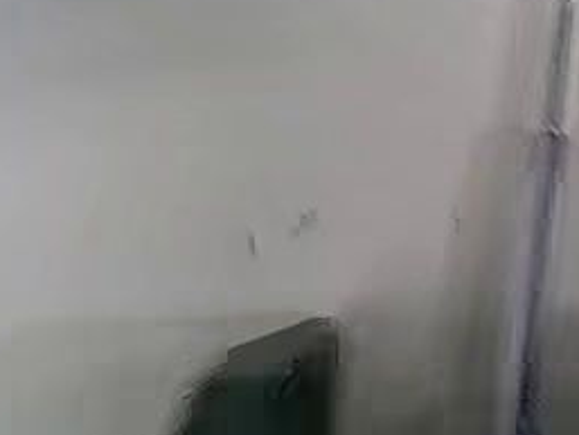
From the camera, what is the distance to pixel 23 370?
0.368 ft

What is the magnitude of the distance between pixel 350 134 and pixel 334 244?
15 millimetres

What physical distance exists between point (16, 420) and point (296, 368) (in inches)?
1.54

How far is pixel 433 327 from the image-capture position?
10.3 centimetres

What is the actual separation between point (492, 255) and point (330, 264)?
20 millimetres

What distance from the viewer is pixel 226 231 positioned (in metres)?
0.11

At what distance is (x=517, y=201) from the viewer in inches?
4.19

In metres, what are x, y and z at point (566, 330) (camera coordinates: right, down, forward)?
(0.032, 0.013, 0.099)

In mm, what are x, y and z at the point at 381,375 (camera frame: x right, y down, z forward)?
(11, 18, 102)

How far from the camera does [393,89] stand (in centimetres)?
11.6

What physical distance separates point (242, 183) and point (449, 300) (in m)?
0.03

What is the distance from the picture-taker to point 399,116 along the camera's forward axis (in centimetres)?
11.4

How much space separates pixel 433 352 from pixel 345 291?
0.01 metres

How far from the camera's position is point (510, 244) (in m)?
0.10

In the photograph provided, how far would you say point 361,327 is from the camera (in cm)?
10.5

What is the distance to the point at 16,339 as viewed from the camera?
114mm

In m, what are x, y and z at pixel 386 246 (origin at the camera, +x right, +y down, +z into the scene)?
(0.012, 0.004, 0.109)
